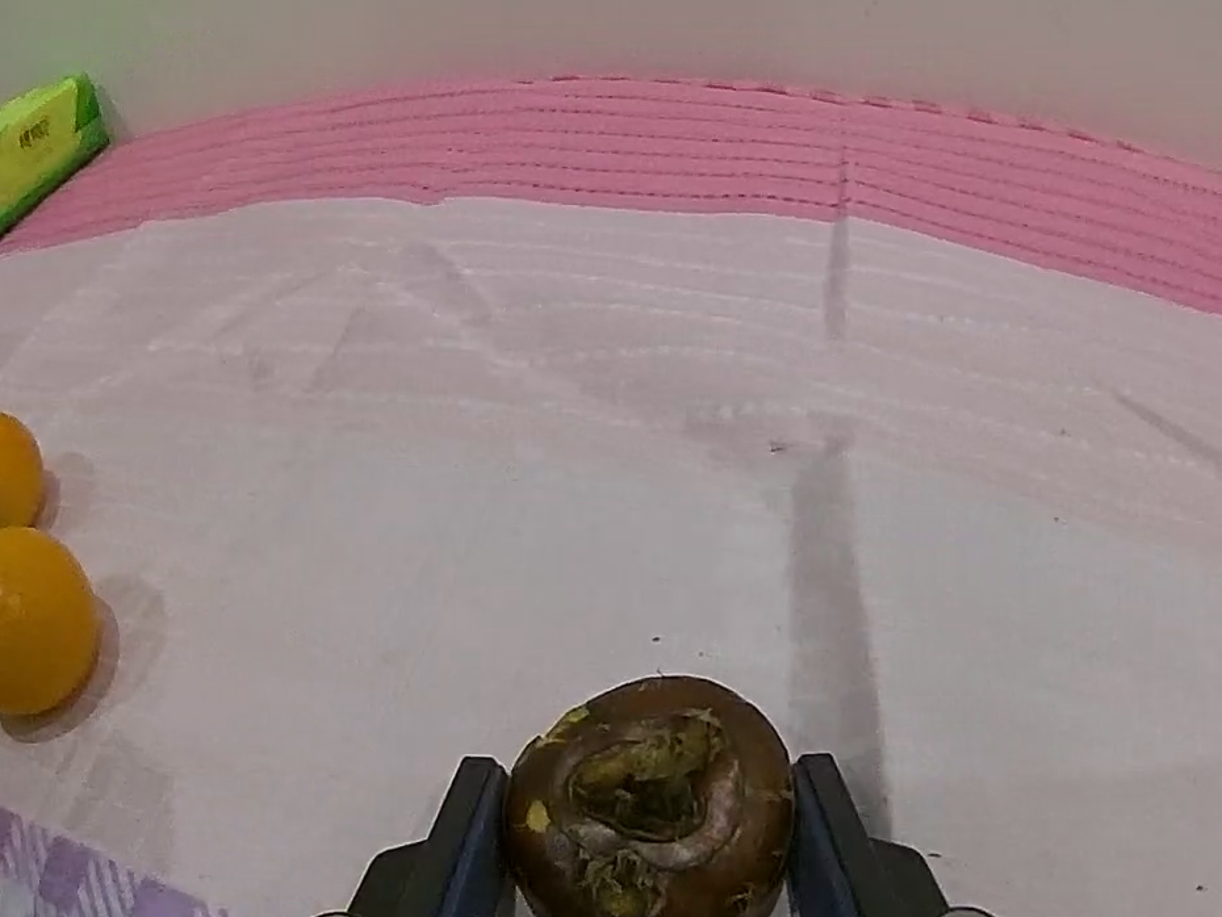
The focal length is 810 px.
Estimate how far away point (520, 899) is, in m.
0.12
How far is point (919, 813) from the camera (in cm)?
12.2
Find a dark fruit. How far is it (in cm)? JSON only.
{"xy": [652, 811], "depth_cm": 10.1}
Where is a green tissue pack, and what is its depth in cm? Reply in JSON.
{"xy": [46, 147], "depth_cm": 34.4}
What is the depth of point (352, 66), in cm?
36.0
